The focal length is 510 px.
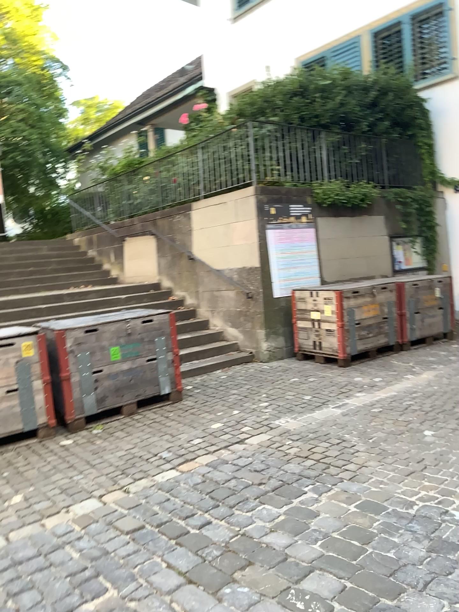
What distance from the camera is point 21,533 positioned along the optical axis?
9.56 feet

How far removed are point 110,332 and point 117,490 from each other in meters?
1.85

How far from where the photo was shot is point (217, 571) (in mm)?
2273

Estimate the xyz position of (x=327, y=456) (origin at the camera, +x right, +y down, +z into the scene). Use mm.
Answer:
(676, 1073, 3471)

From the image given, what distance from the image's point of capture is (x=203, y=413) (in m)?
4.82

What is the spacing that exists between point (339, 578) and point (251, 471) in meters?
1.31

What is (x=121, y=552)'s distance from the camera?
101 inches

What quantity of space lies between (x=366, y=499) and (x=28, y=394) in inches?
117

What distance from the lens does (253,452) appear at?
3.73m

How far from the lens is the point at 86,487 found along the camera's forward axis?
11.3 ft

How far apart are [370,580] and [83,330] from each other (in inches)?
135

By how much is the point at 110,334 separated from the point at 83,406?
2.31 ft

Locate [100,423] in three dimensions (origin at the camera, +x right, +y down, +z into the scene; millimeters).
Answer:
(-1207, 1168, 4797)

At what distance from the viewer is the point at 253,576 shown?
2.20 m

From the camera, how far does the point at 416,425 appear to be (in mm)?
3850

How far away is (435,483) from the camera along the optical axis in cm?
284

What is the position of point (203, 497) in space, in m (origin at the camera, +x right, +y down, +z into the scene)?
(-0.15, 1.19, 3.06)
